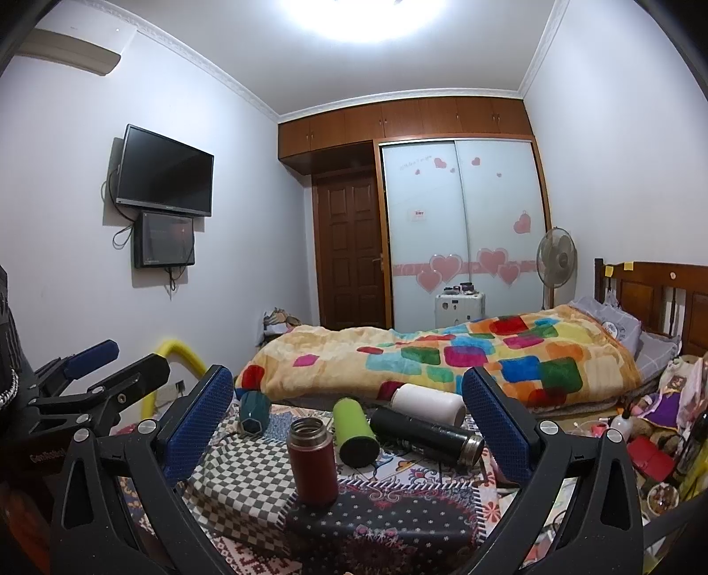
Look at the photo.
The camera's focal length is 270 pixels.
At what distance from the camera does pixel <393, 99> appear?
About 7.0 ft
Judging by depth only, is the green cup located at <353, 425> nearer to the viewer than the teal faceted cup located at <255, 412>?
Yes
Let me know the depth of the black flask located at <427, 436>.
About 1.2 ft
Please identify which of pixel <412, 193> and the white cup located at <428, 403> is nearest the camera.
The white cup located at <428, 403>
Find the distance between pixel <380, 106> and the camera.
About 7.1 ft
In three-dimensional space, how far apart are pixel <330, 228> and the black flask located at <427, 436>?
About 9.6 ft
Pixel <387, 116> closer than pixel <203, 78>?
No
